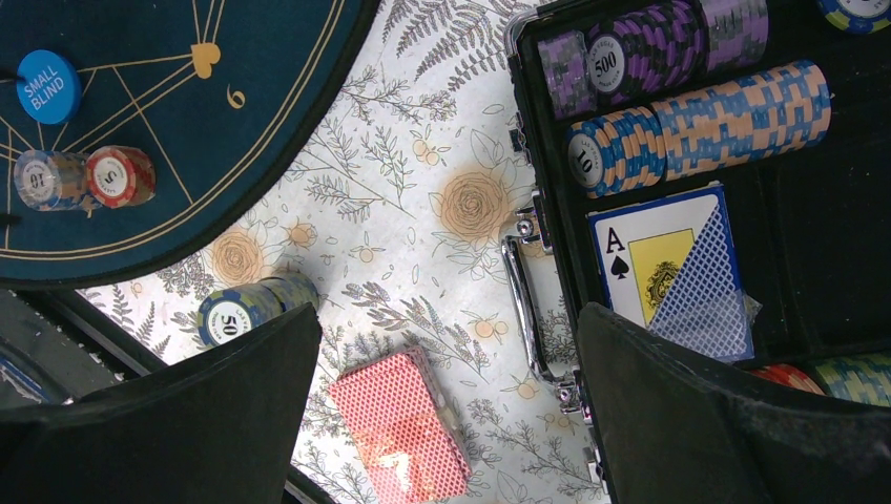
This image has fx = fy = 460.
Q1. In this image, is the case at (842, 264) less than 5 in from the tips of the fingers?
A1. nope

